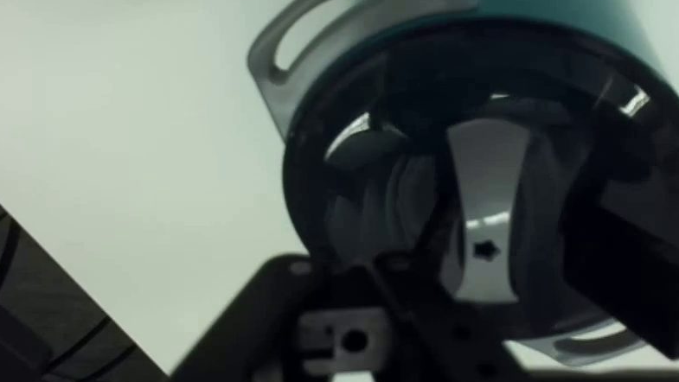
nearer item, the point at 167,32 vs the point at 520,215: the point at 520,215
nearer item, the point at 10,116 vs the point at 500,186: the point at 500,186
measured depth of the point at 370,15: 0.147 m
sensor-to-point at 657,226 distance: 0.164 m
